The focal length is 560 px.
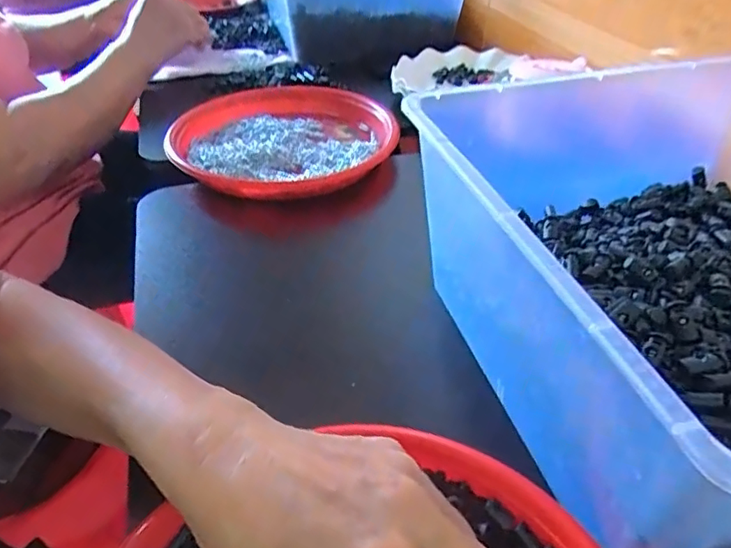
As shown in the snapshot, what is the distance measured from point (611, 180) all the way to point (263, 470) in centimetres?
50.4

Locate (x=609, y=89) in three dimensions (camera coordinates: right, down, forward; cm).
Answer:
(20.7, -15.6, 47.4)

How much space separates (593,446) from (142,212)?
0.463m

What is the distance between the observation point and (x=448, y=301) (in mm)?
408

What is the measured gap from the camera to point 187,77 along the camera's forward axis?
2.578 ft

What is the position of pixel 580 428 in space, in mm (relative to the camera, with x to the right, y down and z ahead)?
(97, 70, 253)

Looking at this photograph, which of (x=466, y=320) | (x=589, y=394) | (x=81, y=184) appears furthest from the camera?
(x=81, y=184)

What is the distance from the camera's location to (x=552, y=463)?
29.5 centimetres

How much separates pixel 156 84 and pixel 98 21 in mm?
195

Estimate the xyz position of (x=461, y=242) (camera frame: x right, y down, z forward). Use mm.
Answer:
(61, -20, 359)

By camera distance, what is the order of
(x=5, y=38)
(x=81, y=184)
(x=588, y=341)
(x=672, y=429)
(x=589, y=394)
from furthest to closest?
1. (x=81, y=184)
2. (x=5, y=38)
3. (x=589, y=394)
4. (x=588, y=341)
5. (x=672, y=429)

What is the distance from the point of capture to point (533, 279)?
242mm

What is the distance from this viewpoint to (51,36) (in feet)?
2.917

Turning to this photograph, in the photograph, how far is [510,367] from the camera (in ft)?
1.051

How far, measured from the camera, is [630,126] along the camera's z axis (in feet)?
1.694

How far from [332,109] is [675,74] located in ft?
1.258

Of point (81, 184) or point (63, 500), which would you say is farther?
point (81, 184)

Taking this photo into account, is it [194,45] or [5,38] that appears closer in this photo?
[5,38]

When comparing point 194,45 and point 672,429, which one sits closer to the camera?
point 672,429

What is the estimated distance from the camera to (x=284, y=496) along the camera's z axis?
0.202 meters

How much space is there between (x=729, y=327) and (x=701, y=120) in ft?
0.891

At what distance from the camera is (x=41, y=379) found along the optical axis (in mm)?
279

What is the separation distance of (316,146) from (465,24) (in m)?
0.446
